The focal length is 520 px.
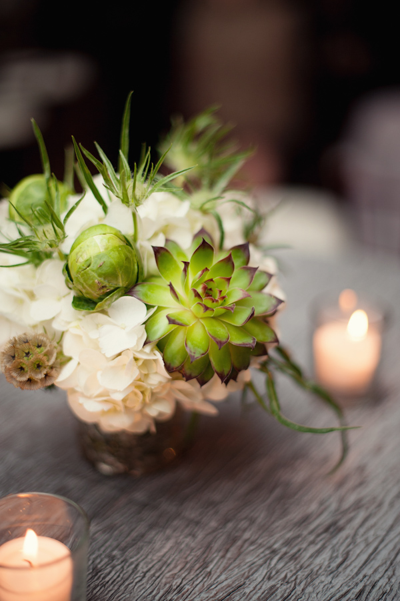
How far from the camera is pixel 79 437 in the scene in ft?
2.10

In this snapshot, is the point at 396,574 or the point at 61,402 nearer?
the point at 396,574

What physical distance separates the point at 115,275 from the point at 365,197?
5.25 ft

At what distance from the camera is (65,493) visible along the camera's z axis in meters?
0.57

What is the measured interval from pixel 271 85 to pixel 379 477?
285 cm

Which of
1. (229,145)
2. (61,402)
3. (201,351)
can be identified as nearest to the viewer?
(201,351)

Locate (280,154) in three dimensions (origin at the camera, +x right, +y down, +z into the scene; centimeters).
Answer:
(48, -87, 309)

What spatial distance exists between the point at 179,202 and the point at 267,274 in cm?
12

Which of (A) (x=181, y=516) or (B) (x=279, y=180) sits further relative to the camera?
(B) (x=279, y=180)

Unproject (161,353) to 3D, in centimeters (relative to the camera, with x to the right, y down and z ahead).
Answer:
(-3, 5, 47)

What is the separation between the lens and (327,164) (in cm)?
235

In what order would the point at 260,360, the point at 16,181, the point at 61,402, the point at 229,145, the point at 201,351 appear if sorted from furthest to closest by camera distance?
1. the point at 16,181
2. the point at 61,402
3. the point at 229,145
4. the point at 260,360
5. the point at 201,351

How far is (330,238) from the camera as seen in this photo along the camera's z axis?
2289 mm

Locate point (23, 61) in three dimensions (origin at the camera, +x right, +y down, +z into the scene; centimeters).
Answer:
(-89, -120, 263)

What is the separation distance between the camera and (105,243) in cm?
45

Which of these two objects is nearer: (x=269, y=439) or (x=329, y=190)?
(x=269, y=439)

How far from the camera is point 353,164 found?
1.92m

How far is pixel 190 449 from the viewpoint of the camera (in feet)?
2.12

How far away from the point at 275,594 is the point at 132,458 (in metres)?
0.21

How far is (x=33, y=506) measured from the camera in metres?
0.44

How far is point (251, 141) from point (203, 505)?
2.79 m

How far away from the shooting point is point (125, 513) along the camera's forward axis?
21.8 inches

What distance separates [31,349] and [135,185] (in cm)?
17
